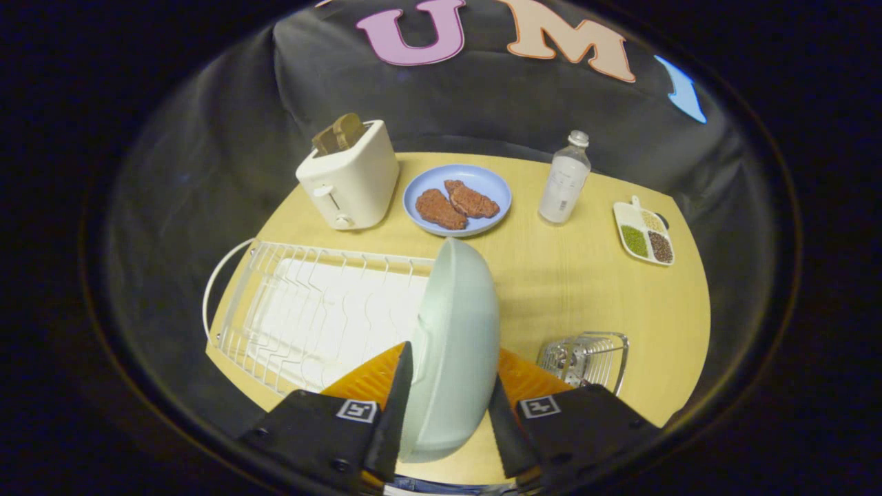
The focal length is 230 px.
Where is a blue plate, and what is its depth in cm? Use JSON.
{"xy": [476, 176], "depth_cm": 43.8}
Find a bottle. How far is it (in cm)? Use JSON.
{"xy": [570, 166], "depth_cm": 25.3}
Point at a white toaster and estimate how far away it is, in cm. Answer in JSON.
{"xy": [347, 178], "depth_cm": 29.9}
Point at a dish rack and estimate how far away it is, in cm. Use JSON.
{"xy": [322, 308], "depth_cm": 30.6}
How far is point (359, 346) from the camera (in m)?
0.27
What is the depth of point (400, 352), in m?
0.12
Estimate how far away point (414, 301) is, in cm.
30.2
